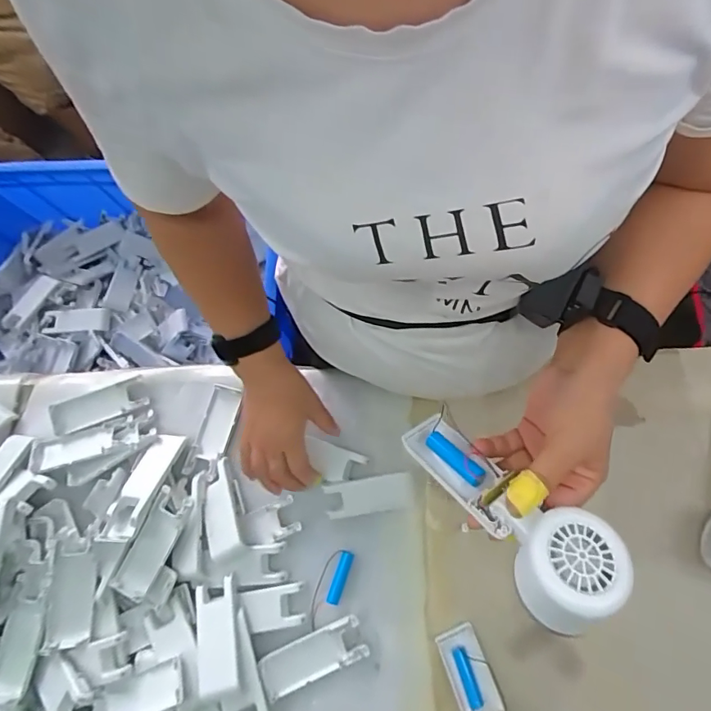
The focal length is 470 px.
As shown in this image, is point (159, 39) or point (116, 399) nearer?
point (159, 39)

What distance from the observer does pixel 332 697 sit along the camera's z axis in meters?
0.505

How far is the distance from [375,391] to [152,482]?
0.257m

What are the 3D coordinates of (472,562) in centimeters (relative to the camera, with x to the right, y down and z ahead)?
(12.8, 21.6, 51.8)

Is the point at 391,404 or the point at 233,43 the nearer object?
the point at 233,43

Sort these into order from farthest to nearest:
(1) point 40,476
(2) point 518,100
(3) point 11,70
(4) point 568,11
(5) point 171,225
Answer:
(3) point 11,70 → (1) point 40,476 → (5) point 171,225 → (2) point 518,100 → (4) point 568,11

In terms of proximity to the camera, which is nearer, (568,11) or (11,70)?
(568,11)

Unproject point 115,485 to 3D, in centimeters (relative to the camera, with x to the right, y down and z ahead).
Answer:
(-24.6, 13.0, 54.7)

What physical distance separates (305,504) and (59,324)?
1.758 ft

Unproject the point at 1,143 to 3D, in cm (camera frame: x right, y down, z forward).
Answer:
(-87.0, -53.6, 122.9)

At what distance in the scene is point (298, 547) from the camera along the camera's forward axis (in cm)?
54.6

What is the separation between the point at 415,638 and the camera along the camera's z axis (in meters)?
0.504

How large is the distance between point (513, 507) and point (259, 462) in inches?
11.76

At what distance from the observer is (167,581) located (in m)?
0.528

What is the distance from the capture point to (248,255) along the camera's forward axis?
47.2cm

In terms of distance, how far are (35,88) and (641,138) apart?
159.2 centimetres

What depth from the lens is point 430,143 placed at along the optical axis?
0.678ft

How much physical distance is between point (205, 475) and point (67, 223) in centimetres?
58.9

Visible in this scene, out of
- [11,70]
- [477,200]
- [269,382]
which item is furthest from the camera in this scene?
[11,70]

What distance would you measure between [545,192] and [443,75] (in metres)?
0.073

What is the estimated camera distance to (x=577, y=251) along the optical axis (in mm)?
239

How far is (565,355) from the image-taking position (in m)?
0.327

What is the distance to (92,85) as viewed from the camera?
245 mm
